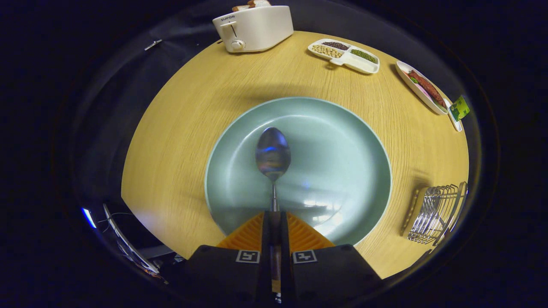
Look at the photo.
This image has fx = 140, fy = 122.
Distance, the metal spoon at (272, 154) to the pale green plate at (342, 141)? ~8.3 cm.
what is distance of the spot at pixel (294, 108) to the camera ~15.3 cm.
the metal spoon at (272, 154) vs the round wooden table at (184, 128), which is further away The round wooden table.
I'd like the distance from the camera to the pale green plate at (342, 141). ~15.0 cm.
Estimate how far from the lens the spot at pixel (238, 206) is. ~14.0 cm.
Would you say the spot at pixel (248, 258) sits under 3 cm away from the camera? No.
